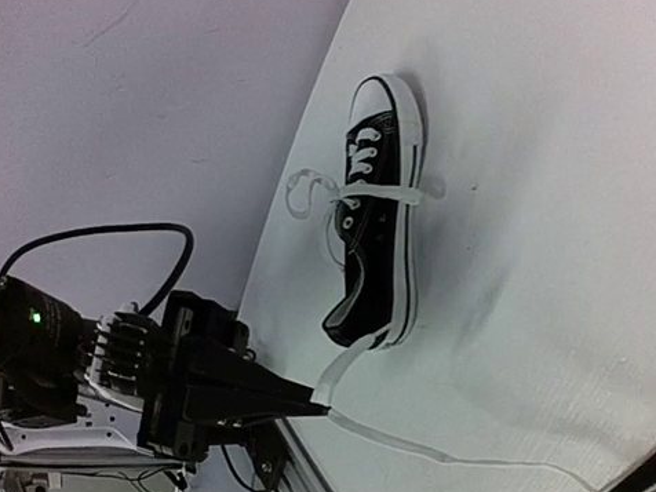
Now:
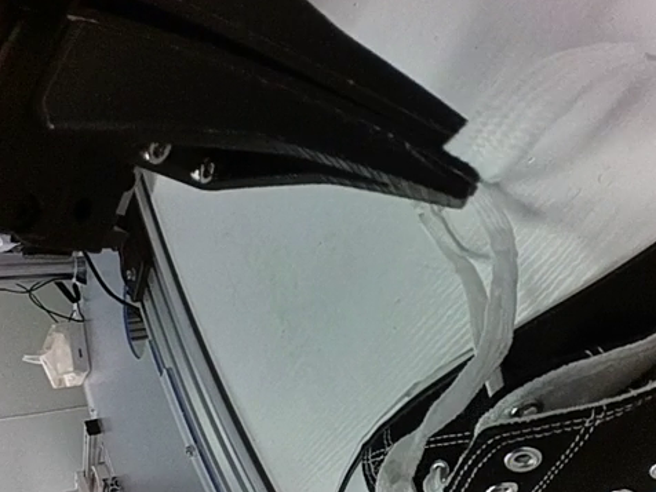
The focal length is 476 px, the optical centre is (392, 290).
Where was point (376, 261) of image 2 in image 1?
[519, 441]
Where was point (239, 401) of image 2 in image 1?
out of view
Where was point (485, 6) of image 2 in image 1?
[574, 251]
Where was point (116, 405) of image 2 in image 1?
out of view
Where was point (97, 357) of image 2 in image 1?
out of view
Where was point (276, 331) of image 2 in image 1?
out of view
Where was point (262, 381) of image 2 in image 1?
out of view
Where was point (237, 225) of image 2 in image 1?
[383, 423]
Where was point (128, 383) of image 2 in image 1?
out of view
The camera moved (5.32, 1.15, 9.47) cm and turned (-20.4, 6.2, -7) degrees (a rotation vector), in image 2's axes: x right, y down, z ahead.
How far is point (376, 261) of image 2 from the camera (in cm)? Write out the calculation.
In image 1: (519, 441)
Lens distortion: too large to triangulate
Estimated depth ≈ 23.5 cm
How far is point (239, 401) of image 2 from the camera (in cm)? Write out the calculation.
In image 1: out of view, so can't triangulate
Estimated depth ≈ 34.9 cm
